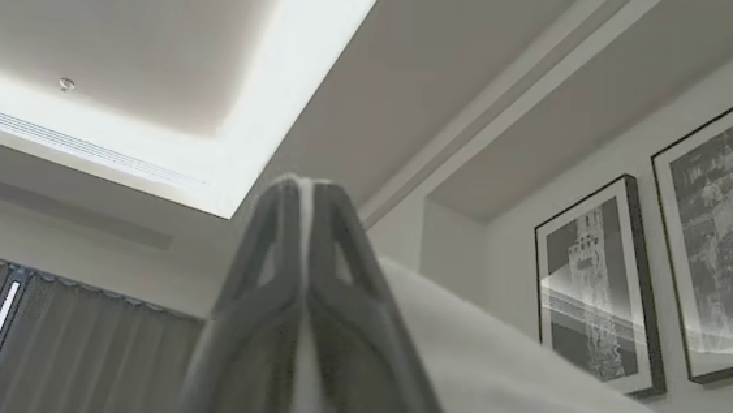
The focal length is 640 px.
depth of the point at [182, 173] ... 3.25 m
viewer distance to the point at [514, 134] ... 2.12 m
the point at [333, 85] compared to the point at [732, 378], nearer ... the point at [732, 378]
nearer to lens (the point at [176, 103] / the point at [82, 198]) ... the point at [176, 103]
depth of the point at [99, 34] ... 2.51 m
